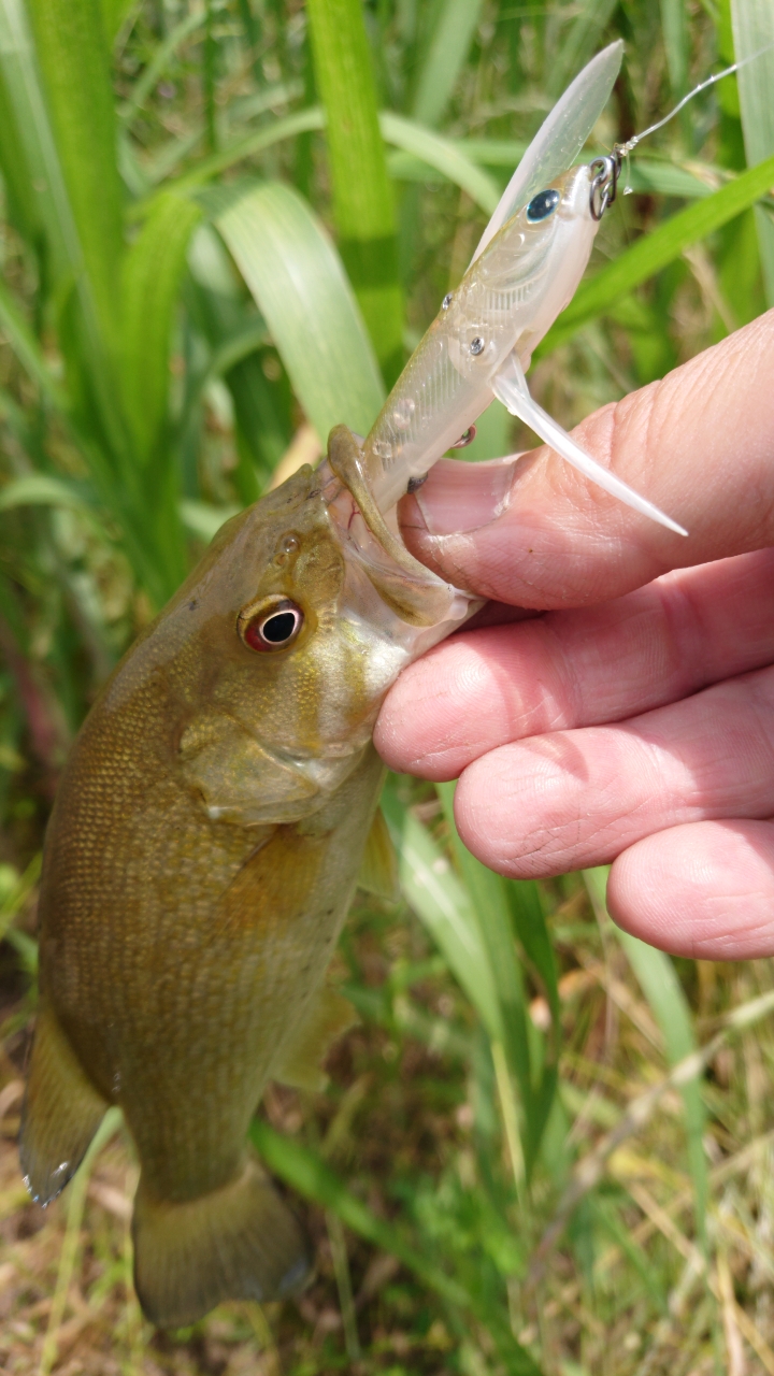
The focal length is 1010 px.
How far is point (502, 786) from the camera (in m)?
0.173
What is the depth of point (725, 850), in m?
0.180
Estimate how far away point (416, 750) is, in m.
0.171
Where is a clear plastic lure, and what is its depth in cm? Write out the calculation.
Location: (507, 305)
Endpoints: (387, 507), (618, 42)
Span in the image = √((618 − 387)² + (507 − 42)²) = 519 px
Physical span ≈ 6.8 cm
Depth = focal length × physical span ÷ span in the image = 1010 × 6.8 ÷ 519 = 13.2 cm
